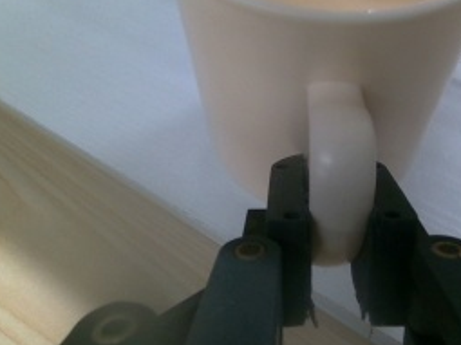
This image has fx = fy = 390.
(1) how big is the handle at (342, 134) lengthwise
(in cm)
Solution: 3.8cm
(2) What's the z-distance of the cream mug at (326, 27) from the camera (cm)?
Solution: 7.0cm
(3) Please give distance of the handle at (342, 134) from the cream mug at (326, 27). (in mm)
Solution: 19mm
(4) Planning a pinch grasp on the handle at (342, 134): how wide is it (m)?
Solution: 0.012m
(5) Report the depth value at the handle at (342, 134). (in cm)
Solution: 7.2cm
